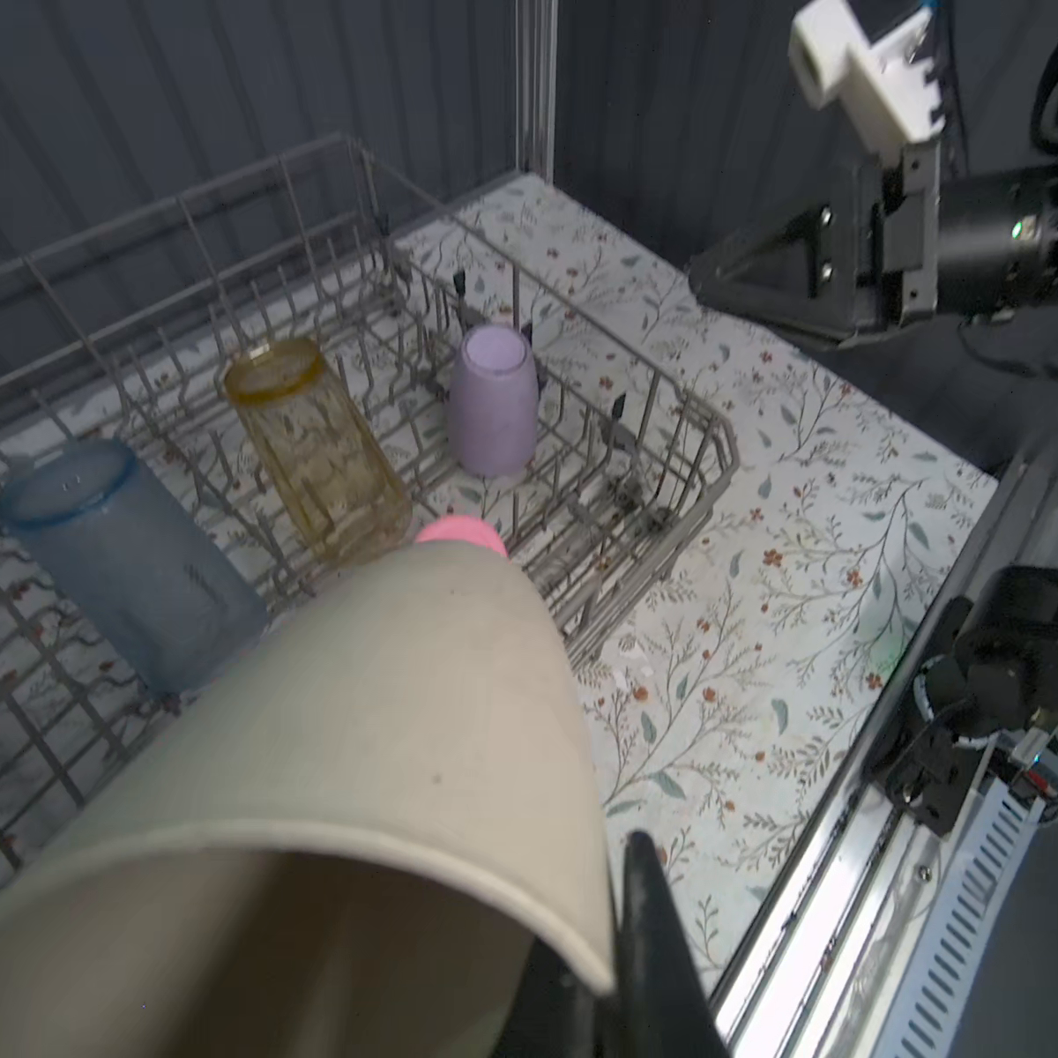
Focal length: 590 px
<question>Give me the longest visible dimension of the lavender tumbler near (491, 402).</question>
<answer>4.7 inches</answer>
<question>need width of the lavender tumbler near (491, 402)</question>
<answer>2.8 inches</answer>
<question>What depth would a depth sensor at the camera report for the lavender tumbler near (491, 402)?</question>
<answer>17.7 inches</answer>
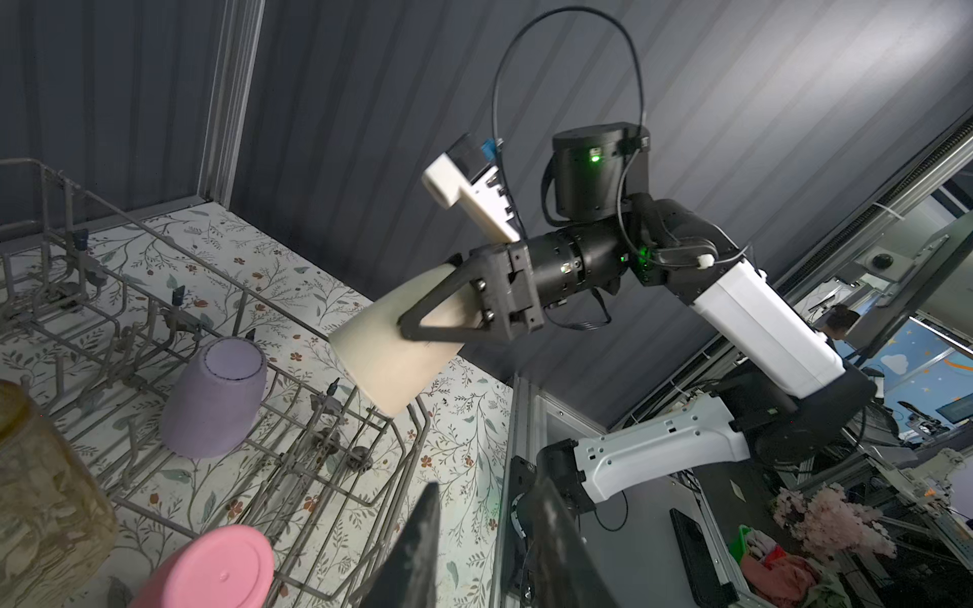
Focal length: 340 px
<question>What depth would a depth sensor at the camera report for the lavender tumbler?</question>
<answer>11.8 inches</answer>
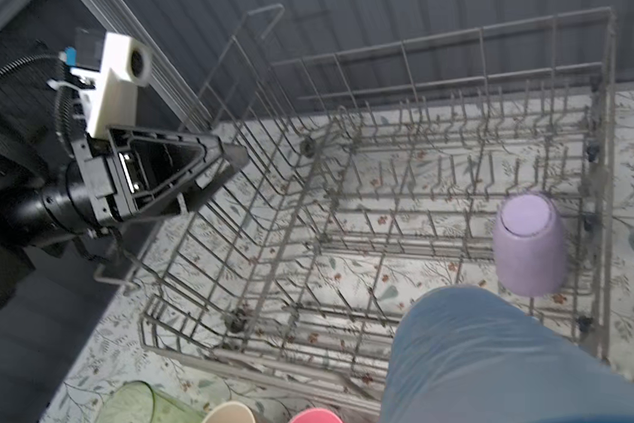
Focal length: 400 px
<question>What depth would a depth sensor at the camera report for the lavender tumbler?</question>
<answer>14.7 inches</answer>
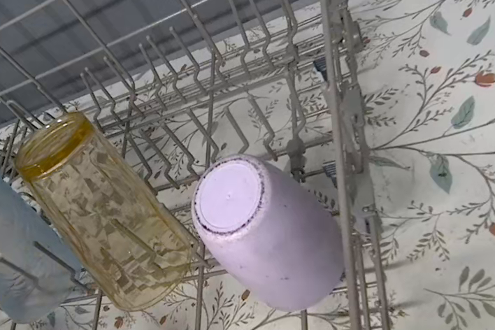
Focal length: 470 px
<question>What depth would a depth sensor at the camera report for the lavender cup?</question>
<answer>10.0 inches</answer>
